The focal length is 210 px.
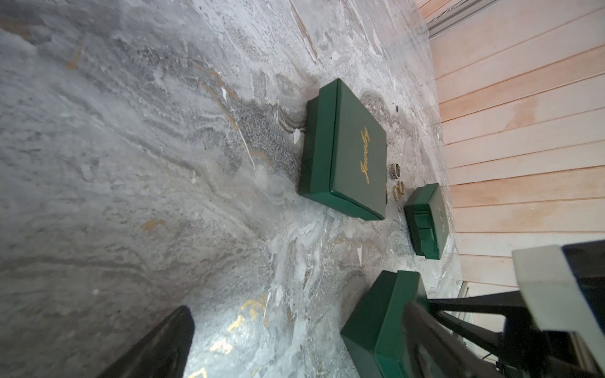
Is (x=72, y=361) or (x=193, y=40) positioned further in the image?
(x=193, y=40)

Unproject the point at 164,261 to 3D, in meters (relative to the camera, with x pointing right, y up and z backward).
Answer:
(-0.060, -0.029, -0.097)

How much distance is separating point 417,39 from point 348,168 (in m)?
0.543

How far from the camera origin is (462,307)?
0.620 ft

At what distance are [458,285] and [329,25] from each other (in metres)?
0.639

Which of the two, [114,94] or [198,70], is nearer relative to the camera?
[114,94]

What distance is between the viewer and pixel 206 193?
0.373 feet

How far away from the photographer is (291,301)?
0.147 m

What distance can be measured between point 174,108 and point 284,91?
8.5cm

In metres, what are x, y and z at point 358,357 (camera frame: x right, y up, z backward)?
(0.052, -0.129, -0.177)

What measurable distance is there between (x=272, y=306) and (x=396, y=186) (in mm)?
243

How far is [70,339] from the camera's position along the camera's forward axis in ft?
0.244

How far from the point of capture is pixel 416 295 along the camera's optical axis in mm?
184

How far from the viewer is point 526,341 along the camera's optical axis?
164 mm

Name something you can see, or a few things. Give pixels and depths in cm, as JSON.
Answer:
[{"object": "small green bow-trimmed box", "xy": [425, 222], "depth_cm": 29.6}, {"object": "large flat green box", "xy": [347, 150], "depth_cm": 15.3}]

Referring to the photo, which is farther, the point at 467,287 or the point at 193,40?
the point at 467,287

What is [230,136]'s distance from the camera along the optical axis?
12.7 cm

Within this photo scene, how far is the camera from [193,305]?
10.4cm
